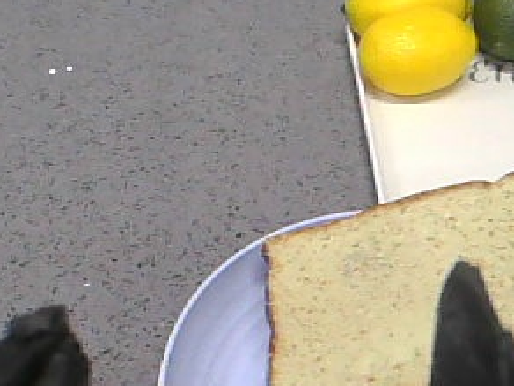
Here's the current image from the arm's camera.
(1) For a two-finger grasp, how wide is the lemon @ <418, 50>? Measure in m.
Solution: approx. 0.077 metres
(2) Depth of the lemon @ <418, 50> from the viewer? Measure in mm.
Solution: approx. 553 millimetres
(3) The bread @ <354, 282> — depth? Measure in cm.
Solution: approx. 36.4 centimetres
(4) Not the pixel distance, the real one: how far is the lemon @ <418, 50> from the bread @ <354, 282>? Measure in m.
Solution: approx. 0.234 metres
